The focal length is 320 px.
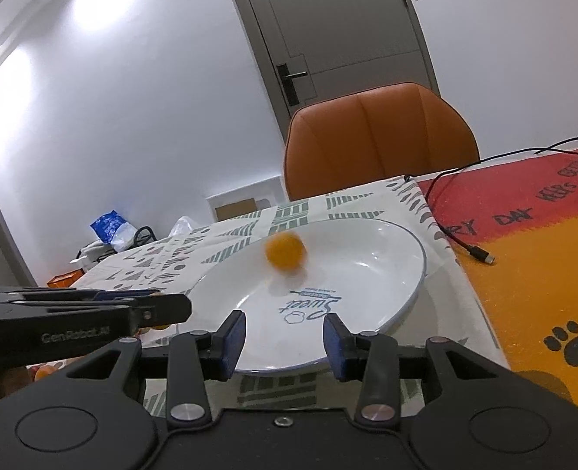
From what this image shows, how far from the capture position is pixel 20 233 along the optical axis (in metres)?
2.104

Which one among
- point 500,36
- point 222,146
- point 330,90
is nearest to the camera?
point 500,36

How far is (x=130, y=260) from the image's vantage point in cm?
59.1

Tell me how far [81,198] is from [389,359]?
8.039ft

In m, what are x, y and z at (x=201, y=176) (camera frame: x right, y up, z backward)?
(-0.512, 0.343, -1.835)

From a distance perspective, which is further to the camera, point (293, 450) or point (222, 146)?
point (222, 146)

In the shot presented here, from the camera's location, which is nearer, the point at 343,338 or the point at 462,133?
the point at 343,338

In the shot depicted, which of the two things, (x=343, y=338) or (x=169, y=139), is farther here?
(x=169, y=139)

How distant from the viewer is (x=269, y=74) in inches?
61.63

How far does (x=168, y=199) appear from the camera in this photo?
1917mm

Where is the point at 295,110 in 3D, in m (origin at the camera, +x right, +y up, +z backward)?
(0.034, 0.656, -1.633)

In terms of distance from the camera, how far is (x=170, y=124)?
172.8 centimetres

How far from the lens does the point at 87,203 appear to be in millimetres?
1994

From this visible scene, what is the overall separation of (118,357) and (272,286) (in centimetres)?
24.9

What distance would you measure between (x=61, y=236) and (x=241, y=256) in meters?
2.525

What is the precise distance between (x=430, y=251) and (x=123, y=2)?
2.165m

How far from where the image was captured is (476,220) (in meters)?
0.326

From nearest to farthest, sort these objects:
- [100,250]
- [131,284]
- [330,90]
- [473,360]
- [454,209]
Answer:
[473,360], [454,209], [131,284], [330,90], [100,250]

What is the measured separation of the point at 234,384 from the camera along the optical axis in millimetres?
217

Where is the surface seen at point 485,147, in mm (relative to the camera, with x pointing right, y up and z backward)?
(838, 375, -1168)

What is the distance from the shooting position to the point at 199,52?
60.63 inches

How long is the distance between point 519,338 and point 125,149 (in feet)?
6.924

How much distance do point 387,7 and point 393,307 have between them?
173.2cm
